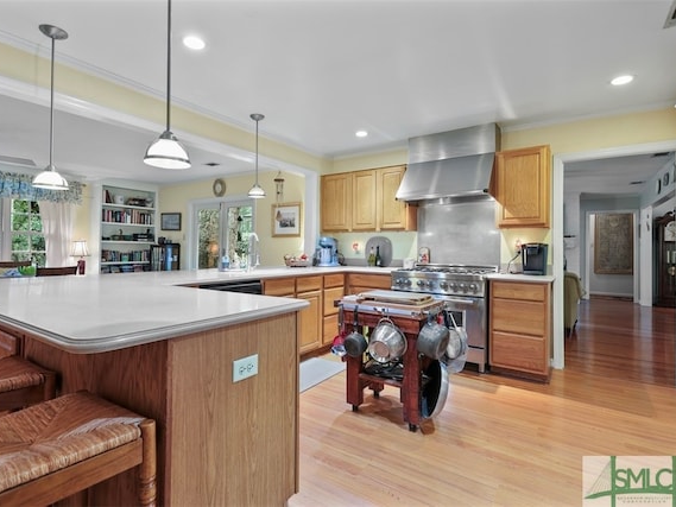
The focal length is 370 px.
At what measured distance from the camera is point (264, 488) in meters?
1.42

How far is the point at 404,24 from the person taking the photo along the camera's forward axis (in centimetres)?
213

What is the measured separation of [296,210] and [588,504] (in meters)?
4.51

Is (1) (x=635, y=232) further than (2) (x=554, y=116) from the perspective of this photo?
Yes

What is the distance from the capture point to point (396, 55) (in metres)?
2.45

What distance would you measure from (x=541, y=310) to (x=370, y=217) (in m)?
2.15

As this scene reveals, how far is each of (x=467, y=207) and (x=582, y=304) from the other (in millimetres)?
5053

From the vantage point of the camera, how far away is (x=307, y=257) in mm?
4730

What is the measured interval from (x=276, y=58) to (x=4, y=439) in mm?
2439

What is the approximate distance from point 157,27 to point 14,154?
14.8 feet

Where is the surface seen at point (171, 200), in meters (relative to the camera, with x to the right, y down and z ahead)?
(-3.31, -1.06, 7.13)

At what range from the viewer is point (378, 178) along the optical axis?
4538 millimetres

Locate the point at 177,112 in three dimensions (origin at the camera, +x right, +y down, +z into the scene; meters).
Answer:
(-1.43, -1.26, 3.21)

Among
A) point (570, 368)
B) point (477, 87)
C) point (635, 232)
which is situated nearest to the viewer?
point (477, 87)

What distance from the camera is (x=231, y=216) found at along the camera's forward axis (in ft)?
21.1

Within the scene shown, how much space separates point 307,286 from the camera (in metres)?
3.72

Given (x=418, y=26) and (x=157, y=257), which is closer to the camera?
(x=418, y=26)

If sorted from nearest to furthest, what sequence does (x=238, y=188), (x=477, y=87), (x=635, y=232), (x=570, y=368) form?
(x=477, y=87), (x=570, y=368), (x=238, y=188), (x=635, y=232)

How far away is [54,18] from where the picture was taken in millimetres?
2032

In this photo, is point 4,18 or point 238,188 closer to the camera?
point 4,18

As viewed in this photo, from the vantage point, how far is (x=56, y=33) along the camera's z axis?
2.15 metres

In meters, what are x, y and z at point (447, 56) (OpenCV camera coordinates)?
(0.73, -1.32, 2.48)

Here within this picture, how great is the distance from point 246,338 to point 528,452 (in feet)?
5.73
